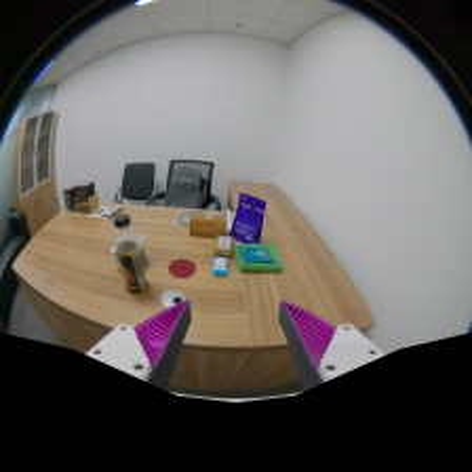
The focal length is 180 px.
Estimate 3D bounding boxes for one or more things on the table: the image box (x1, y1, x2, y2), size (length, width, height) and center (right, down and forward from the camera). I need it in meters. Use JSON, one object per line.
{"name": "small blue box", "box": [213, 257, 228, 276], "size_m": [0.074, 0.045, 0.023], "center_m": [-0.056, 0.103, 0.611]}

